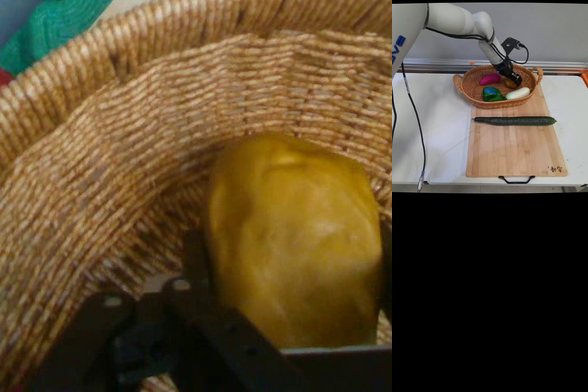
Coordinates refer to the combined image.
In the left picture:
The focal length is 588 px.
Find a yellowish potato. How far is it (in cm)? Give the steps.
Position in the image: (294, 235)
Endpoints: (206, 240), (381, 240)
Apparent size = 381 - 206 = 175 px
Real size ≈ 4.7 cm
Depth = focal length * real size / apparent size = 588 * 4.7 / 175 = 15.8 cm
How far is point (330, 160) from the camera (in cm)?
17.3
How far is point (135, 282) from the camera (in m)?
0.222
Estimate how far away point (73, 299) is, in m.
0.213
